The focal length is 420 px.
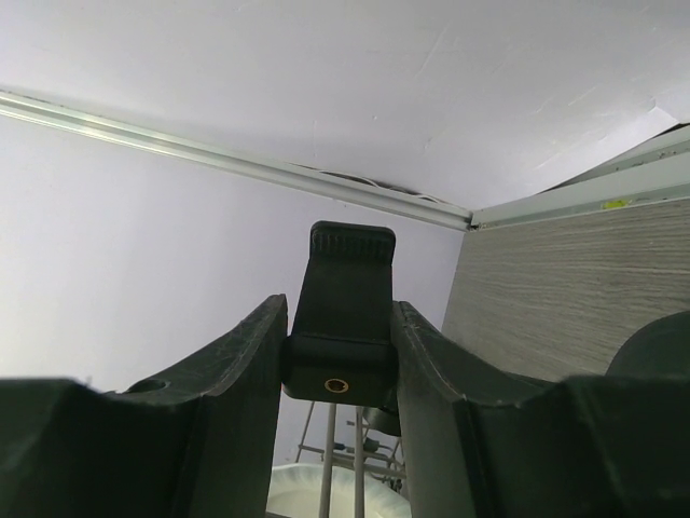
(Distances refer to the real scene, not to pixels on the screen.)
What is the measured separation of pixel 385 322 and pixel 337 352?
28 millimetres

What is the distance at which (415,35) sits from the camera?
24.9 cm

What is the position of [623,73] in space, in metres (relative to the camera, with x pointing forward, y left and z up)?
(0.238, -0.158, 0.105)

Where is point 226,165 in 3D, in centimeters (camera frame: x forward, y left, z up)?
(63.7, 18.1, 14.0)

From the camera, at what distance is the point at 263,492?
0.321 ft

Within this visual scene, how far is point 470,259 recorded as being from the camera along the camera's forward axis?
0.554 m

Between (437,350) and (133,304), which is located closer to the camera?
(437,350)

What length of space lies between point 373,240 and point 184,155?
543 mm

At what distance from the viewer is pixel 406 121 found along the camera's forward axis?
375 millimetres

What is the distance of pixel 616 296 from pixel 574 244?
0.069 m

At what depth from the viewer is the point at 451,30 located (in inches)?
9.33

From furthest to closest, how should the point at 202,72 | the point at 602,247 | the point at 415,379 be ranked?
the point at 202,72, the point at 602,247, the point at 415,379

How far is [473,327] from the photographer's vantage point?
1.597 feet

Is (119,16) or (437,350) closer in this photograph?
(437,350)

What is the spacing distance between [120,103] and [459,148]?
1.323 feet

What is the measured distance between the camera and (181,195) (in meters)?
0.649

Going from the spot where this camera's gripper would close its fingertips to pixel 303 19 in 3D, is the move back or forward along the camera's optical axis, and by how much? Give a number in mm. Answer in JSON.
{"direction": "forward", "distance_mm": 108}

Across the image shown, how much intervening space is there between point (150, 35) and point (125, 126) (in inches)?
12.67

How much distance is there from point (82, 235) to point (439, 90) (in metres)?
0.589

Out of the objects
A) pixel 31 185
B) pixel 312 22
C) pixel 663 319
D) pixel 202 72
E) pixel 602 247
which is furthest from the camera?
pixel 31 185

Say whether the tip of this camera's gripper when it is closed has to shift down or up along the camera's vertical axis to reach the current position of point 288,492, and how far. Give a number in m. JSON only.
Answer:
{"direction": "down", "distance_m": 0.177}

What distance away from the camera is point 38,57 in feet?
1.376

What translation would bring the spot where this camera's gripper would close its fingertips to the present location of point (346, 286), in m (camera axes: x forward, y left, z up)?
(0.010, -0.003, 0.007)

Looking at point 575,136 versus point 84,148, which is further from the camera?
point 84,148

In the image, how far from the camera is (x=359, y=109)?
37.3 centimetres

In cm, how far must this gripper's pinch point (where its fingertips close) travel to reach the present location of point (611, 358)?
20.0

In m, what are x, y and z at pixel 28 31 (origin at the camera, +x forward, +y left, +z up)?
(0.367, 0.279, 0.199)
